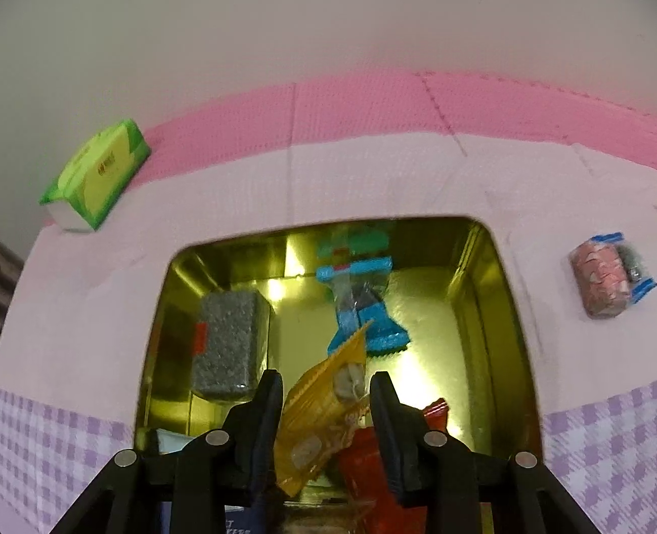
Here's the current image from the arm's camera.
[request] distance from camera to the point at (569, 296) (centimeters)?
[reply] 16.4
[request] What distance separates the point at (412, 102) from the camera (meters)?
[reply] 0.300
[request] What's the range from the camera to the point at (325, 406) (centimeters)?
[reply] 12.3
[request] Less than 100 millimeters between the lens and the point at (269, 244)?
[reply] No
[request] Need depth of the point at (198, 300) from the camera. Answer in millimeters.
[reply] 179
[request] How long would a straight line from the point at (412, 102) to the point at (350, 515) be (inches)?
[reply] 14.2
